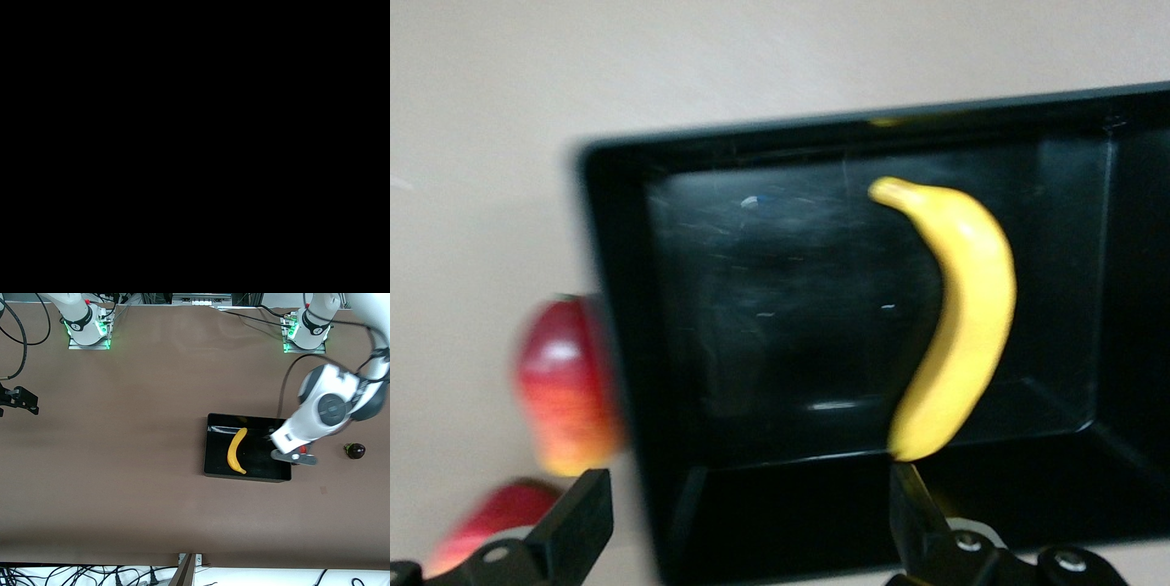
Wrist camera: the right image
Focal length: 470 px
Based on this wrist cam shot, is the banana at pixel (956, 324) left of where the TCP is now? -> no
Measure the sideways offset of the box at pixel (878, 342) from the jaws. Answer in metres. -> right by 0.076 metres
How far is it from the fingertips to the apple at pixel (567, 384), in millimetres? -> 161 millimetres
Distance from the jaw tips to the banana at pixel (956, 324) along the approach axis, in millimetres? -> 138 millimetres
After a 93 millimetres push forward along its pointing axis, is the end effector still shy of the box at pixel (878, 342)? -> yes
